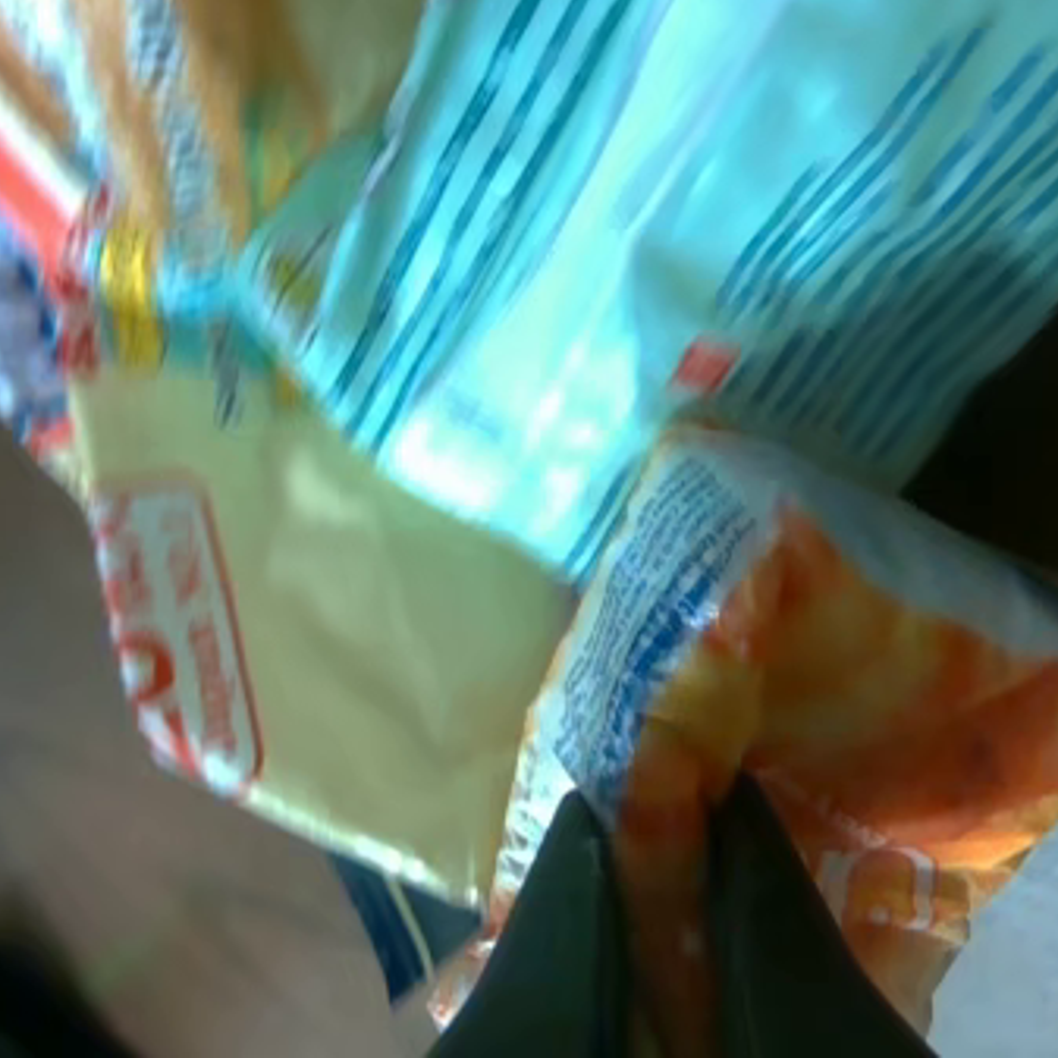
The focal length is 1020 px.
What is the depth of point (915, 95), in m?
0.076
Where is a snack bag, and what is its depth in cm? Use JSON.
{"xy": [811, 645], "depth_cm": 8.1}
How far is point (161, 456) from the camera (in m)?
0.116
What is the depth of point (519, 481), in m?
0.097
